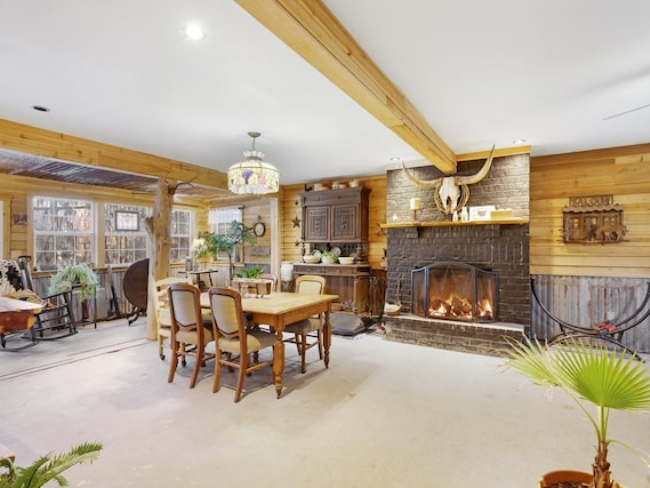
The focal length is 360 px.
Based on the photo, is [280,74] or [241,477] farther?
[280,74]

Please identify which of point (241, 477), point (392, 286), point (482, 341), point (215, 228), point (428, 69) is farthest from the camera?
point (215, 228)

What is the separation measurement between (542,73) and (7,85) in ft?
12.9

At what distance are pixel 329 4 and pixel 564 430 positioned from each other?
121 inches

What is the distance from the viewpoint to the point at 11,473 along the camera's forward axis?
1.08 m

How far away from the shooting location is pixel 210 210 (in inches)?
326

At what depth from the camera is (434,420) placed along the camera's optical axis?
103 inches

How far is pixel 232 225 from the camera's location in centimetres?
751

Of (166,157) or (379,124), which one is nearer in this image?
(379,124)

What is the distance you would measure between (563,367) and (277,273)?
5.96 m

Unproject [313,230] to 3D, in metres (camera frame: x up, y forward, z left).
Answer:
(0.24, 6.30, 0.20)

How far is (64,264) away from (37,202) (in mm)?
1065

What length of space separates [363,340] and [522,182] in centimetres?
284

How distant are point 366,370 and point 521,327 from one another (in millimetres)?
1997

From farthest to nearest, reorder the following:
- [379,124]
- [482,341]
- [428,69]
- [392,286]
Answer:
[392,286]
[482,341]
[379,124]
[428,69]

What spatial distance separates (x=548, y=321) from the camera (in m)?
4.61

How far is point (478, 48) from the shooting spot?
2.21 m

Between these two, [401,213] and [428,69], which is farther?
[401,213]

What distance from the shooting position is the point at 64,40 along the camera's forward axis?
2159 mm

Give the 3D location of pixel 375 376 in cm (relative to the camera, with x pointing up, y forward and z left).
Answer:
(-129, 350, -49)

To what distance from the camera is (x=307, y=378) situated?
11.3ft

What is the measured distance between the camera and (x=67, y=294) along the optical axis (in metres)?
5.40

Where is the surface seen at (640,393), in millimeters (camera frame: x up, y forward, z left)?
(-468, 1108, -987)
